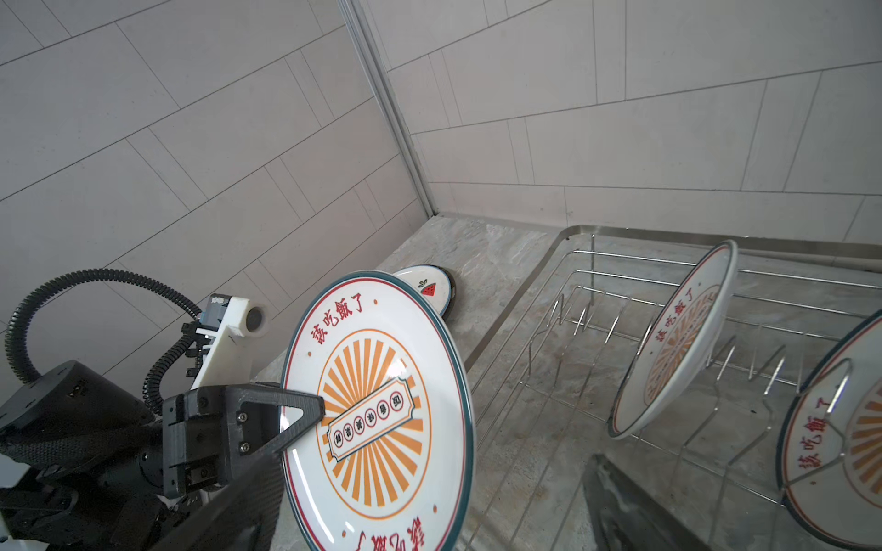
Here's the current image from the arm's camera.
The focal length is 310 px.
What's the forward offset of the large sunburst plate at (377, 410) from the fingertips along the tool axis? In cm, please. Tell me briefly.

8.4 cm or so.

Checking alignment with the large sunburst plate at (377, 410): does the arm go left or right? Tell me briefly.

I'm going with left.

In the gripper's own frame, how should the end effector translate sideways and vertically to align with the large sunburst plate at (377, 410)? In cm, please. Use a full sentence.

The gripper should go 2.8 cm to the left and 6.2 cm down.

